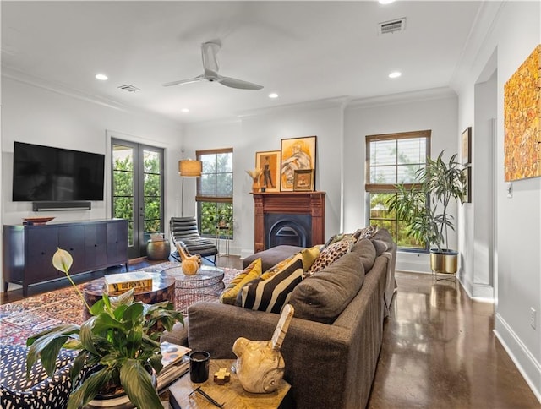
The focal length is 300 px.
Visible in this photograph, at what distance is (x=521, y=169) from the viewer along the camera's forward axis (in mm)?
2172

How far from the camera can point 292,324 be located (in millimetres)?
1330

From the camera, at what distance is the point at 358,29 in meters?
3.14

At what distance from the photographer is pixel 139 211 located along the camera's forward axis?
20.0 feet

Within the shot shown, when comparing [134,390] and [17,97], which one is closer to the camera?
[134,390]

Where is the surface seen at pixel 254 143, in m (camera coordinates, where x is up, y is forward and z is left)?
(1.23, 6.09, 0.33)

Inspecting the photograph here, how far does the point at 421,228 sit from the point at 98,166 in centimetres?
523

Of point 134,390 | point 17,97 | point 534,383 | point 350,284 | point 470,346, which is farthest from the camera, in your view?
point 17,97

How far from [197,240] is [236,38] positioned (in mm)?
3223

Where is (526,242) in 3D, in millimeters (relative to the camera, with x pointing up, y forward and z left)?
(-267, 2160, -1812)

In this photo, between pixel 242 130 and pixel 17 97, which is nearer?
pixel 17 97

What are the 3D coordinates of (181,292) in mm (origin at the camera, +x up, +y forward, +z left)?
(-951, 3283, 961)

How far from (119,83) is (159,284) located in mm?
3351

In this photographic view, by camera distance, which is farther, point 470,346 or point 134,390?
point 470,346

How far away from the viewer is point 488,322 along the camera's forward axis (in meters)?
3.01

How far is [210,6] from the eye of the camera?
2748mm

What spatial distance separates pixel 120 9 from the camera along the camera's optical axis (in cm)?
279

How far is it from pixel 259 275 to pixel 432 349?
1679mm

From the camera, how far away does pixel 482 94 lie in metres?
3.72

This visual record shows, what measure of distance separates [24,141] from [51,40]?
1.62 m

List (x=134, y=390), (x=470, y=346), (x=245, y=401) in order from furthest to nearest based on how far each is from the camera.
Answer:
(x=470, y=346) > (x=245, y=401) > (x=134, y=390)

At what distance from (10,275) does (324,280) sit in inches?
170

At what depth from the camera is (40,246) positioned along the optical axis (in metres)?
3.89
